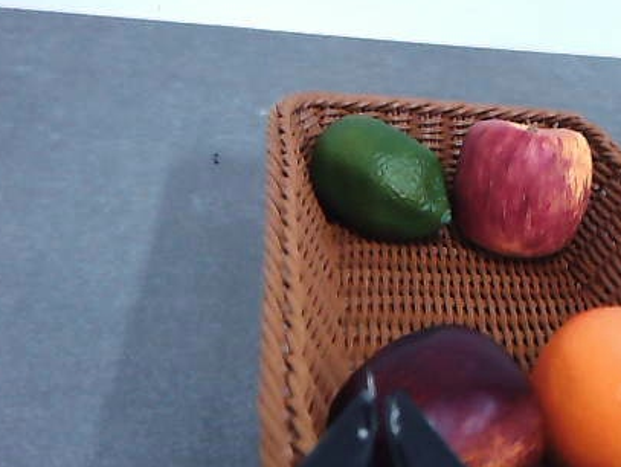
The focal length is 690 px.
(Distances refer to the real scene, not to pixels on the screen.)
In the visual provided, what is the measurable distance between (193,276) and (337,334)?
0.307 ft

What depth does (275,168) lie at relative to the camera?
323mm

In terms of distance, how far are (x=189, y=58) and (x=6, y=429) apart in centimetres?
41.6

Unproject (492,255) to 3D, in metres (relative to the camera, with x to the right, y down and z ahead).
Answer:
(0.099, 0.012, 0.369)

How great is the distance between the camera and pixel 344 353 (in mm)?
295

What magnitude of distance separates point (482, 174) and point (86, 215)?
21.7 centimetres

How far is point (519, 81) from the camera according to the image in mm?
645

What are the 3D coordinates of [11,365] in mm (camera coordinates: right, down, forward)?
(-122, 54, 301)

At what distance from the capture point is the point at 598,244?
1.149 feet

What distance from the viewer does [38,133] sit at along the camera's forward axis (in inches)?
18.81

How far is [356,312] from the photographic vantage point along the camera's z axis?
32.3cm

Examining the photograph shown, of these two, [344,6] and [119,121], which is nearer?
[119,121]

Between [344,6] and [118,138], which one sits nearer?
[118,138]

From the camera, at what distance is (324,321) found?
0.28m

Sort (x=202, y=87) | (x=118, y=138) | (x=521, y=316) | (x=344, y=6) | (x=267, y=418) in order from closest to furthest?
(x=267, y=418) → (x=521, y=316) → (x=118, y=138) → (x=202, y=87) → (x=344, y=6)

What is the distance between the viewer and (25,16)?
67.7cm

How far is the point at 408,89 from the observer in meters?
0.60

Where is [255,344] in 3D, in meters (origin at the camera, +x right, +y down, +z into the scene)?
(-0.025, 0.050, 0.318)

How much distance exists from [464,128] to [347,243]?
0.349 ft

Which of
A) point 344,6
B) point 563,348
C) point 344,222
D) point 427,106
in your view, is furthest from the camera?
point 344,6

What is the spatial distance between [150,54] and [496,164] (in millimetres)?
386

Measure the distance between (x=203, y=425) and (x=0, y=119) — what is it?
308mm

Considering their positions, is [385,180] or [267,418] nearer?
[267,418]
